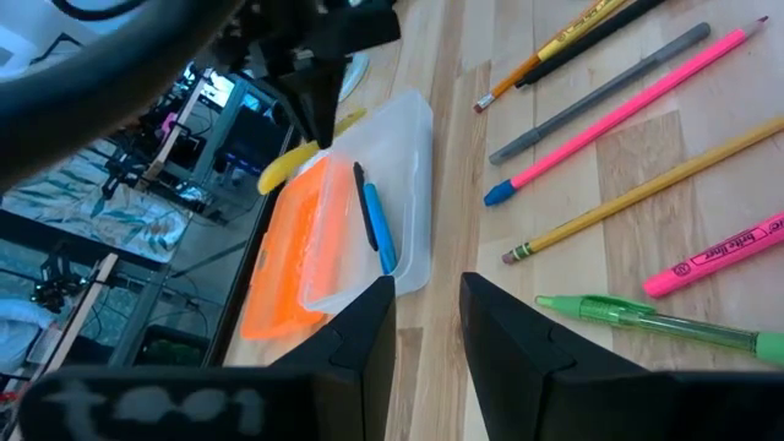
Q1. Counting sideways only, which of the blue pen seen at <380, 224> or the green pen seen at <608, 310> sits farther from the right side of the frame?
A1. the blue pen

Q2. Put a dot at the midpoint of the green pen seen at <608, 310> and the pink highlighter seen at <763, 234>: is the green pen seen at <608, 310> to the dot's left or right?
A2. left

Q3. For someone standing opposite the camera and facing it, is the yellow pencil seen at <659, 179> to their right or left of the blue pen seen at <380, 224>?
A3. left

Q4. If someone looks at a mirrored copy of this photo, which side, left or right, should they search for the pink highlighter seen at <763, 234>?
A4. left

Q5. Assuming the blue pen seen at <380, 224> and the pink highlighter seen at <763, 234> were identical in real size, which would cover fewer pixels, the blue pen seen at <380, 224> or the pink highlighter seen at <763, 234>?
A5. the blue pen

